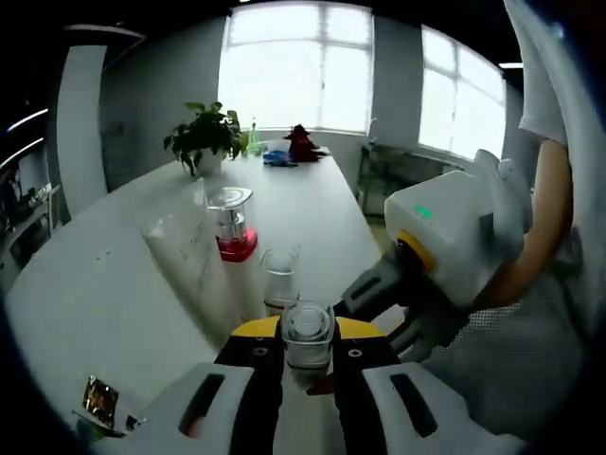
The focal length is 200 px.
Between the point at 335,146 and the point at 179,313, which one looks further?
the point at 335,146

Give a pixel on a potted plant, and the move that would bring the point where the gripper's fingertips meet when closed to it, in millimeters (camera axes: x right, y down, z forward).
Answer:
[204,140], offset (-426, -407, 575)

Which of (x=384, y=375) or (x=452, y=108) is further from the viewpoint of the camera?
(x=452, y=108)

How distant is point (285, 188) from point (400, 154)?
171.0 centimetres

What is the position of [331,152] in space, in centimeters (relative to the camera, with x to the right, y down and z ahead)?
(28.2, -84.6, 215.8)

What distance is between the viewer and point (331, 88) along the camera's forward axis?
6.073 ft

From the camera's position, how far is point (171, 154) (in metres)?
2.08

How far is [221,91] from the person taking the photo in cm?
184.1

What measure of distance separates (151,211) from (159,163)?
240.8 cm

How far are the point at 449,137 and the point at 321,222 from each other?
105.69 inches

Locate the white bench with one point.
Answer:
(95,284)

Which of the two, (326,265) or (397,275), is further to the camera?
(326,265)

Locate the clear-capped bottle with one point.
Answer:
(307, 334)

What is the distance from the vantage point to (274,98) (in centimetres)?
192.4

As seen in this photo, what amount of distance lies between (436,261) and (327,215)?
0.42m

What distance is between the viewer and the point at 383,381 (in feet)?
0.15

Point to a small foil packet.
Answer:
(102, 403)

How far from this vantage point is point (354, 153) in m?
2.14

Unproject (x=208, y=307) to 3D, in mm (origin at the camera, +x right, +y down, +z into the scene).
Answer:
(-58, 48, 102)

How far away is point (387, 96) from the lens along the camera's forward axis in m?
1.79

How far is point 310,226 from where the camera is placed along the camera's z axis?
17.41 inches
